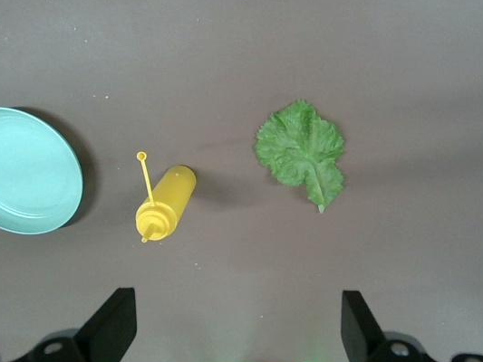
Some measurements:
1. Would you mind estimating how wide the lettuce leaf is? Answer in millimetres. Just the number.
148
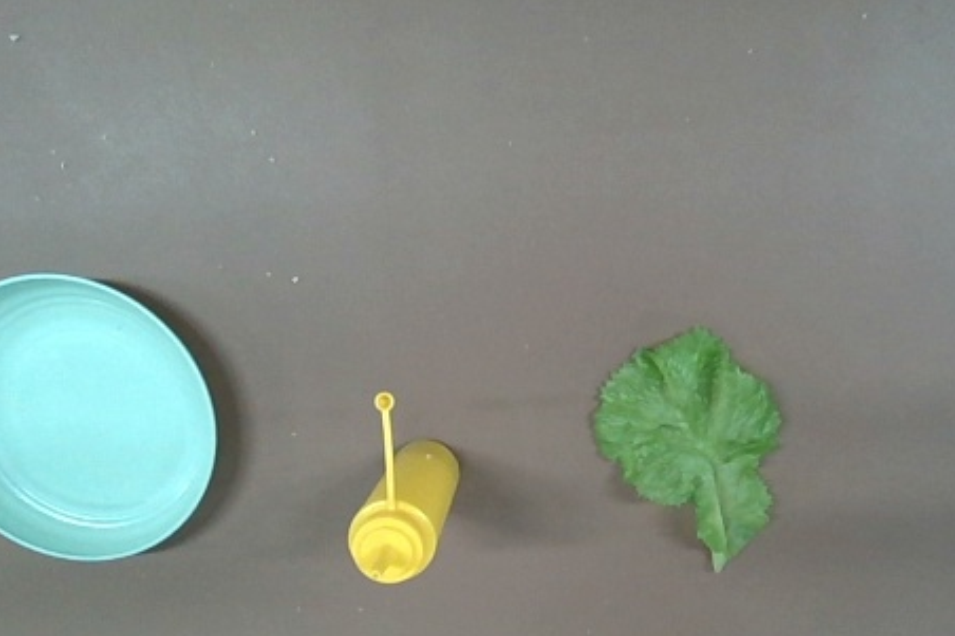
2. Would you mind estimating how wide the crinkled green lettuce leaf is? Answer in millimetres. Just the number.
143
